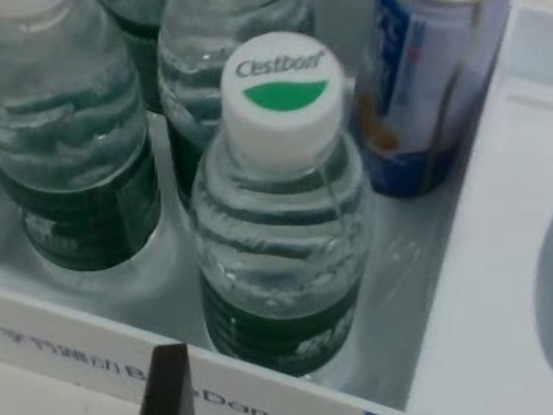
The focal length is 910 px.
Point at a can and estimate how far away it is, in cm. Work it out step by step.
Pixel: (431, 46)
Endpoints: (370, 41), (494, 61)
Size in the image = √((494 - 370)² + (61 - 41)²) = 126 px
Real size ≈ 4.9 cm
Depth = focal length × real size / size in the image = 910 × 4.9 / 126 = 35.4 cm
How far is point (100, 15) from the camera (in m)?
0.295
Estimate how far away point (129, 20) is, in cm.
35.8
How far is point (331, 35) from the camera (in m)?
0.438
